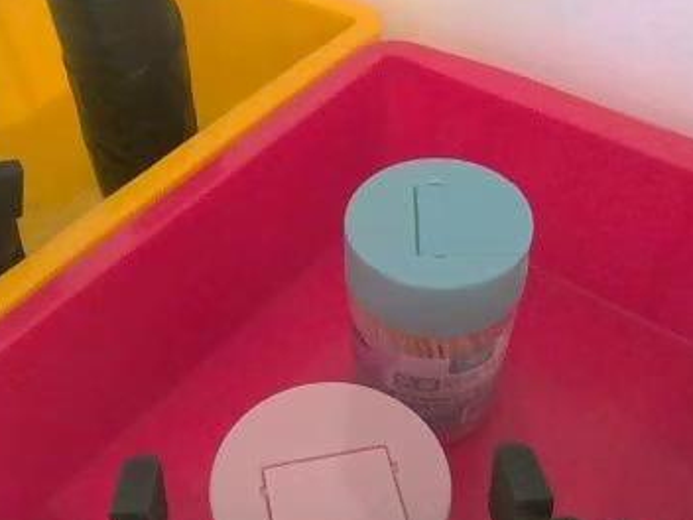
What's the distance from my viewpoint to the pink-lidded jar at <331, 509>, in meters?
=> 0.148 meters
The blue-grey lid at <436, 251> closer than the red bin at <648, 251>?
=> yes
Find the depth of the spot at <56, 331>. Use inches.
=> 8.3 inches
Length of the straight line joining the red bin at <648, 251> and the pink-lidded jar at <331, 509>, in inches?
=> 6.5 inches
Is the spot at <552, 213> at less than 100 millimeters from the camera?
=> no
